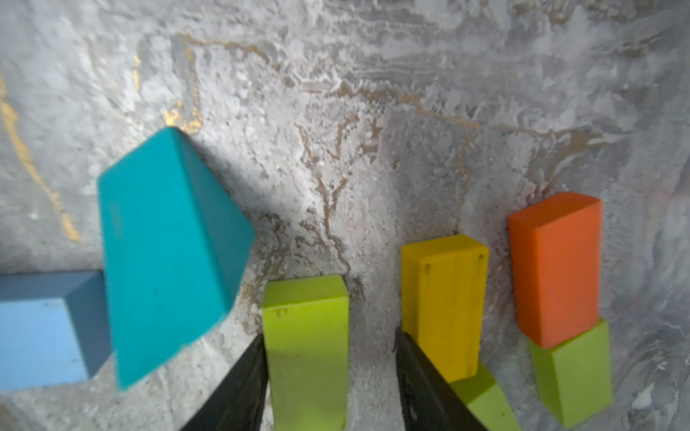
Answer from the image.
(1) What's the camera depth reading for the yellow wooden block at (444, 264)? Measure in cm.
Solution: It's about 8.9 cm away.
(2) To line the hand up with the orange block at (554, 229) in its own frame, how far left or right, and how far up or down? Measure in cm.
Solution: Move the gripper 8.5 cm right and 4.0 cm up.
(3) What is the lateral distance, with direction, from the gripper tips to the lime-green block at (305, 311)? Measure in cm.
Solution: Approximately 1.0 cm left.
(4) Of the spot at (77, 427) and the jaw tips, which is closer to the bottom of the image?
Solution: The spot at (77, 427) is closer to the bottom edge than the jaw tips.
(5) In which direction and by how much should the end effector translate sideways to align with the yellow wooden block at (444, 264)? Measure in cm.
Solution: About 4.0 cm right.
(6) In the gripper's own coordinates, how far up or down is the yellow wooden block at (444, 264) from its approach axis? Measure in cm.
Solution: Should be 3.2 cm up.
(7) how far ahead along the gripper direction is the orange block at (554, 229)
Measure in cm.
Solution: About 1.9 cm, forward only.
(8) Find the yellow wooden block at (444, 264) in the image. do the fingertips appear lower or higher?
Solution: The fingertips are lower in the image.
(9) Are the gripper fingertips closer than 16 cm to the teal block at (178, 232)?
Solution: yes
